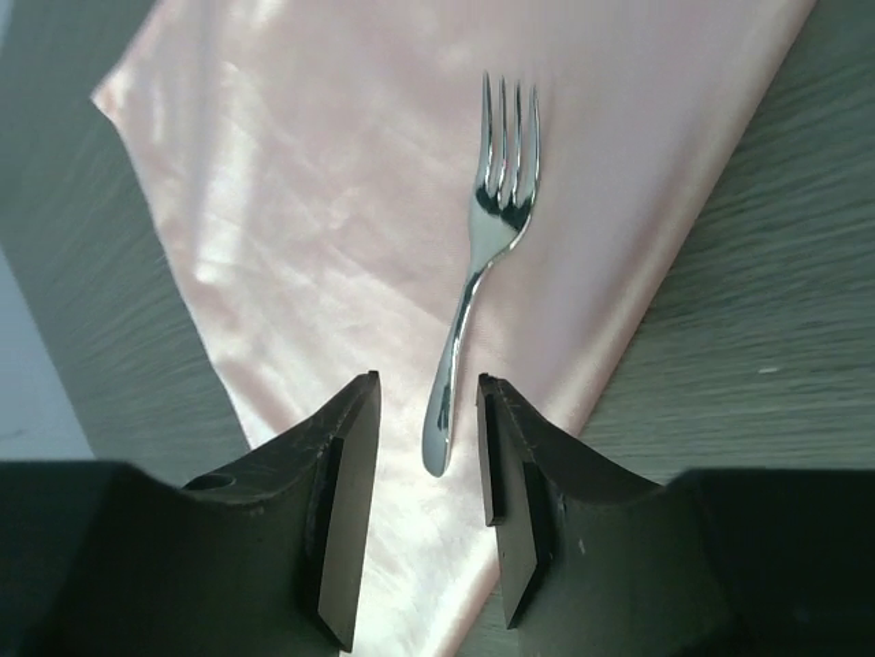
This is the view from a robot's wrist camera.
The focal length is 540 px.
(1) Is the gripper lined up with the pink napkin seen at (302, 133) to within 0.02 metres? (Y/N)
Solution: N
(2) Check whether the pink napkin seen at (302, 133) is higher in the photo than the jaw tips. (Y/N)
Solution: Y
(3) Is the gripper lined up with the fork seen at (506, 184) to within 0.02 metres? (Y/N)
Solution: N
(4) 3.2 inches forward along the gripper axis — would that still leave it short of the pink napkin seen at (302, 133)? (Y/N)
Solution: Y
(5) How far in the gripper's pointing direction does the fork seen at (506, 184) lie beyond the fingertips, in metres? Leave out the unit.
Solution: 0.066
